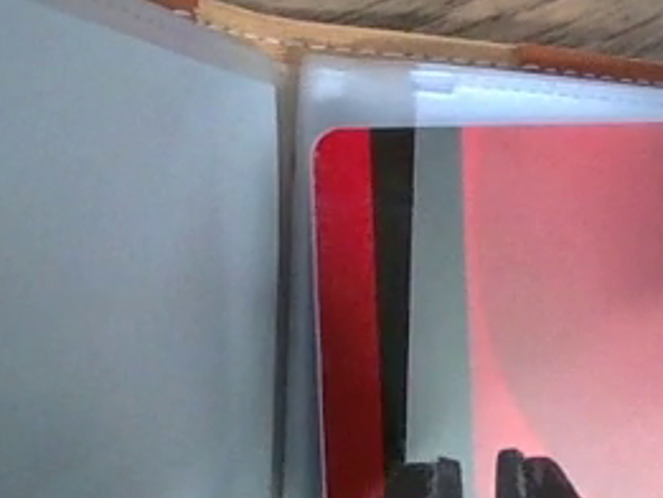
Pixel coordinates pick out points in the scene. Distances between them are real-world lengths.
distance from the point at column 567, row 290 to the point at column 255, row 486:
4.2 cm
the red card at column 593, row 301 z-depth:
11.6 cm
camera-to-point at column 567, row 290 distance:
11.5 cm
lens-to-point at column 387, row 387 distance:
10.8 cm
